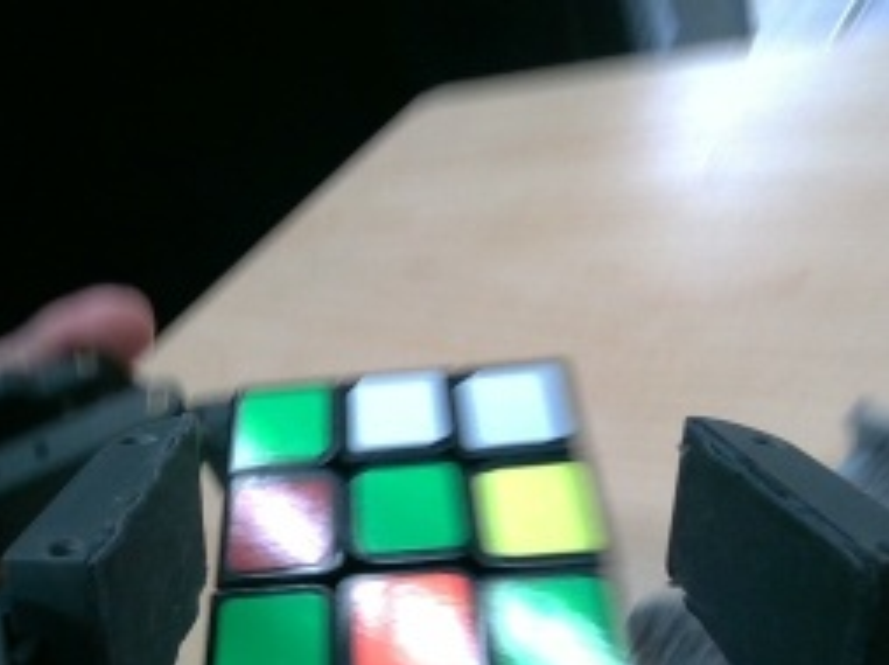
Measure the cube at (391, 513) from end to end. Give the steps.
True size ≈ 2.0 cm
Endpoints: (350, 516), (465, 509)
Size in the image = sqrt((465 - 350)^2 + (516 - 509)^2) = 115 px
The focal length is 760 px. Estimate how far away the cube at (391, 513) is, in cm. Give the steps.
Depth = focal length * true size / size in the image = 760 * 2.0 / 115 = 13.2 cm
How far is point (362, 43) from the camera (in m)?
1.438
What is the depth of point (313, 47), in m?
1.350
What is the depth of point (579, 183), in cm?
47.8
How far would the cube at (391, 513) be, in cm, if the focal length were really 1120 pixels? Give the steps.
Depth = focal length * true size / size in the image = 1120 * 2.0 / 115 = 19.5 cm
